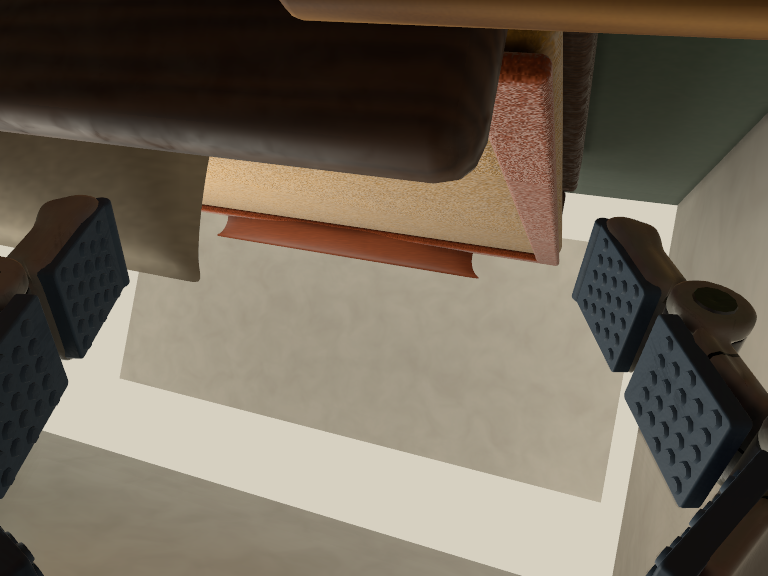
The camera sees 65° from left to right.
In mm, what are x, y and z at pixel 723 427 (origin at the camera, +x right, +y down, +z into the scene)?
(51, 21, 90)

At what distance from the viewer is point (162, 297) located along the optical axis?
7975mm

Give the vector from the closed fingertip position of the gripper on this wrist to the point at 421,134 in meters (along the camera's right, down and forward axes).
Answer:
(0.028, -0.081, 0.215)

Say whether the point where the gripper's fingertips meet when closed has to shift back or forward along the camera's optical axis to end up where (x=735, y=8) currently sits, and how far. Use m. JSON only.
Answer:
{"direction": "forward", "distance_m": 0.077}

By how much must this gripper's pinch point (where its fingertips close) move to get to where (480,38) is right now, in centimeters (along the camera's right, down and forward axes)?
(6.3, -13.8, 21.5)

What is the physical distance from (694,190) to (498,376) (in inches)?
140.52

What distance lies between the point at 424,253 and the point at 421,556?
2303 mm

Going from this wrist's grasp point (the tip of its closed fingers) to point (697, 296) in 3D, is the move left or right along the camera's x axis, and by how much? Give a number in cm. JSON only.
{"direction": "right", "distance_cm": 6.4}

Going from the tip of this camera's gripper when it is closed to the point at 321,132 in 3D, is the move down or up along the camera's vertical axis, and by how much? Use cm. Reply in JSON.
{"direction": "up", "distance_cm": 8.7}

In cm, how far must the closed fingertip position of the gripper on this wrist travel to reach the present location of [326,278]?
722.1

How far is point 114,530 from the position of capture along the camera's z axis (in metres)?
3.774

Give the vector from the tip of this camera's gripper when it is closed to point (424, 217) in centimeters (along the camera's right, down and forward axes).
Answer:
(17.0, -27.5, 228.2)

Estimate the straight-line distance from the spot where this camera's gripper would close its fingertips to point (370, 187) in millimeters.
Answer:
1828

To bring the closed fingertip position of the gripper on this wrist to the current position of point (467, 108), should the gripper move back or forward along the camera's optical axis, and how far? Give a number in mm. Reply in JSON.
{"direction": "forward", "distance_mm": 214}

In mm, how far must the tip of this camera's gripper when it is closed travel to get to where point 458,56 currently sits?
251

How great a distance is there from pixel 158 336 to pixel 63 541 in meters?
4.646

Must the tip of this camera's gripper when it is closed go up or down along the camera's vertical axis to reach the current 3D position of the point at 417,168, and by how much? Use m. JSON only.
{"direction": "up", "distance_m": 0.064}

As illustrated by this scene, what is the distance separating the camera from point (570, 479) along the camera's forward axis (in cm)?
640.0

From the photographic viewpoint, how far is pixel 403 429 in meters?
6.947

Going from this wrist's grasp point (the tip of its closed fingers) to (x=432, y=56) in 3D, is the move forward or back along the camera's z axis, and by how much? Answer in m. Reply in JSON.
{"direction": "forward", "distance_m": 0.213}
